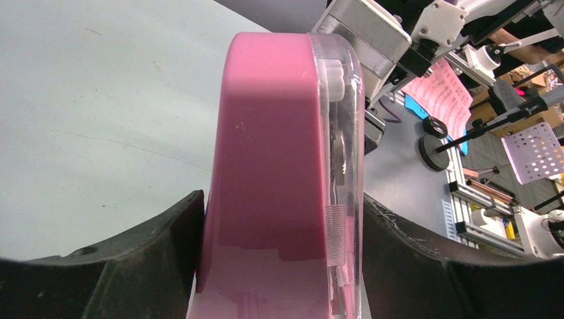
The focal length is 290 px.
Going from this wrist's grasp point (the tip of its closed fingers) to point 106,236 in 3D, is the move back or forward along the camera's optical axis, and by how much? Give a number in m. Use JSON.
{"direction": "forward", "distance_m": 0.238}

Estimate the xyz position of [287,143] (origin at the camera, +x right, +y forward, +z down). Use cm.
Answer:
(0.1, 8.6, -0.5)

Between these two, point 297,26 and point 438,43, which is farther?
point 297,26

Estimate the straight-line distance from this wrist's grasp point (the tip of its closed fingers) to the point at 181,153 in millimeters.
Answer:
380

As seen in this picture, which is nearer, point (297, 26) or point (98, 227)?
point (98, 227)

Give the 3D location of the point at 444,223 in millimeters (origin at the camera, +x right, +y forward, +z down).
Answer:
(418, 741, 166)

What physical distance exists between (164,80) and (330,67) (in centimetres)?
50.9

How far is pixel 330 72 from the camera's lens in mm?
93

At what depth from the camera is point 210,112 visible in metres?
0.547

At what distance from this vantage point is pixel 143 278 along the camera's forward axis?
0.076 metres

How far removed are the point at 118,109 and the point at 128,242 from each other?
18.10 inches

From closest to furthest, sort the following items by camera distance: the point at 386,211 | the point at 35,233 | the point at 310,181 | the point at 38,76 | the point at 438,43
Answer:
1. the point at 310,181
2. the point at 386,211
3. the point at 438,43
4. the point at 35,233
5. the point at 38,76

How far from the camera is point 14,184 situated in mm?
364

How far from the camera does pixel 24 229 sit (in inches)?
13.80

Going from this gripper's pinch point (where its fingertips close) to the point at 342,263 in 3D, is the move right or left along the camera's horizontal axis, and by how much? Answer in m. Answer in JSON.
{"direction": "right", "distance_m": 0.022}

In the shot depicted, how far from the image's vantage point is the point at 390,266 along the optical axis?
0.094 metres

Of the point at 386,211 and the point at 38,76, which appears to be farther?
the point at 38,76

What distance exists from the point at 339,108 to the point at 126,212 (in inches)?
16.27

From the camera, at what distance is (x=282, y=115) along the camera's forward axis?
8.6 centimetres

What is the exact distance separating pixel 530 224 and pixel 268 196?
1.107 meters

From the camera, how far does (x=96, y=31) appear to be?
1.650 ft

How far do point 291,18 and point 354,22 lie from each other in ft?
2.227

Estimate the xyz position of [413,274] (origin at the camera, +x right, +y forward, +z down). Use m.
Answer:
(0.035, 0.078, 0.031)

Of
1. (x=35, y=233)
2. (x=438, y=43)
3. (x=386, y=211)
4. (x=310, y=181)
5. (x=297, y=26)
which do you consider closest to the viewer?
(x=310, y=181)

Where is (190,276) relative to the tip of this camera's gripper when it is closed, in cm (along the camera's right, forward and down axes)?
(-3.5, -3.7, 2.7)

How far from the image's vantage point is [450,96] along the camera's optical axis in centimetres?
102.2

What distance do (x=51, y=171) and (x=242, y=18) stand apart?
0.526 metres
